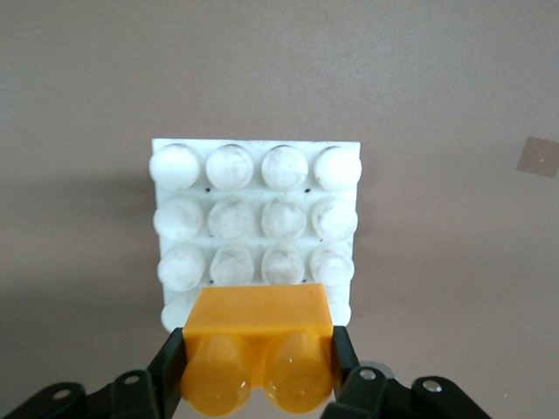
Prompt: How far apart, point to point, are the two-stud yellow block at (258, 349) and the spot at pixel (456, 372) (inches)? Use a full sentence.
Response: As the crow flies, the two-stud yellow block at (258, 349) to the spot at pixel (456, 372) is 8.1in.

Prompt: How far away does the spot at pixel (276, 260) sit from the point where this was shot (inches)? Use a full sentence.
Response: The distance between the lens and the spot at pixel (276, 260) is 8.2in.

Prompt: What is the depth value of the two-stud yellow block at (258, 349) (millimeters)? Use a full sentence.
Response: From the viewpoint of this photo, the two-stud yellow block at (258, 349) is 139mm away.

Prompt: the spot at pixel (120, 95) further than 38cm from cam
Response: no

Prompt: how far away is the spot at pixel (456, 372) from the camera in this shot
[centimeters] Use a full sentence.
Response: The z-distance from the camera to the spot at pixel (456, 372) is 26.4cm.

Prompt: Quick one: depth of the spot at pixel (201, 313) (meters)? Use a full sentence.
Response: In camera coordinates, the spot at pixel (201, 313) has a depth of 0.150m.

